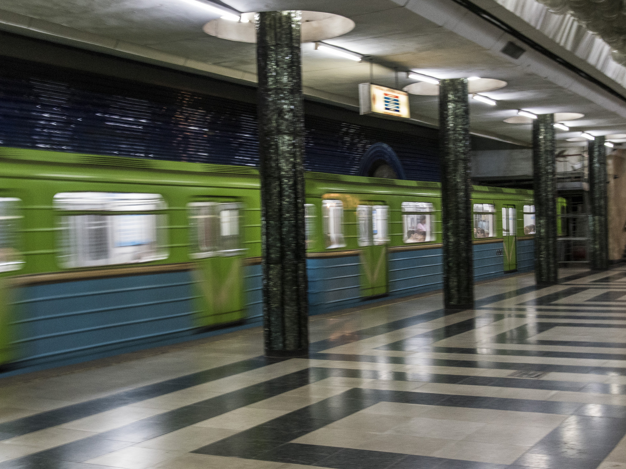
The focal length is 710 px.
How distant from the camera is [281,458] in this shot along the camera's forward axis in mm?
4496

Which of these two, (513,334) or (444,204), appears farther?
(444,204)

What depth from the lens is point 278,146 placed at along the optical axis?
8.07m

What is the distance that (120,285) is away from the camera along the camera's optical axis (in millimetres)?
8214

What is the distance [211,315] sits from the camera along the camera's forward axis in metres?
9.62

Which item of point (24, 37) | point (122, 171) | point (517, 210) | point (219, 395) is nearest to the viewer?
point (219, 395)

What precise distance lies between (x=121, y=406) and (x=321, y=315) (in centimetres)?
586

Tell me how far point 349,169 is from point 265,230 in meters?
11.0

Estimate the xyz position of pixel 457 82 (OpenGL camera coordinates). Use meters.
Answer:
(2.49, 2.61, -12.25)

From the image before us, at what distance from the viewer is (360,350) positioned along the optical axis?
330 inches

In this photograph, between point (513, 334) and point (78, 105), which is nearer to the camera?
point (513, 334)

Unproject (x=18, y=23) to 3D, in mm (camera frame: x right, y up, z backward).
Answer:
(-3722, 2676, -9036)

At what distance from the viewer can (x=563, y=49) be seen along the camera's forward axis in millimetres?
11050

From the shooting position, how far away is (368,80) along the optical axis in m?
12.3

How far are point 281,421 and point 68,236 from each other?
11.7ft

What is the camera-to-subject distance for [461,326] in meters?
10.1

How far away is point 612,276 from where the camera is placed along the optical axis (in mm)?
18834

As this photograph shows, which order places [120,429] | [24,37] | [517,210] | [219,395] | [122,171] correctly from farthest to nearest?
[517,210]
[24,37]
[122,171]
[219,395]
[120,429]

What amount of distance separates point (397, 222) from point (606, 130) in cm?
933

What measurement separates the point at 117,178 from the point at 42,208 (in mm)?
1027

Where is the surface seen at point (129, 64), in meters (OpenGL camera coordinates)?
(-3.18, 2.95, -12.40)

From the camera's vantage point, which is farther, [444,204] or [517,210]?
[517,210]

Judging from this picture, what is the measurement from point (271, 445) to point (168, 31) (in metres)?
5.94
